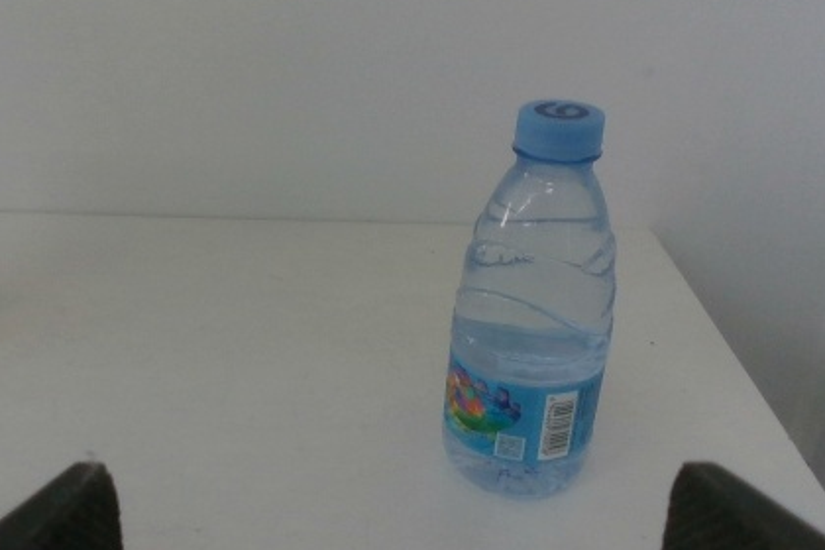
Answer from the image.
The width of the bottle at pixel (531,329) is 2.3 inches.
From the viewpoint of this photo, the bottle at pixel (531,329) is 13.4 inches away.
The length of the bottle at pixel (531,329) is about 6.3 inches.
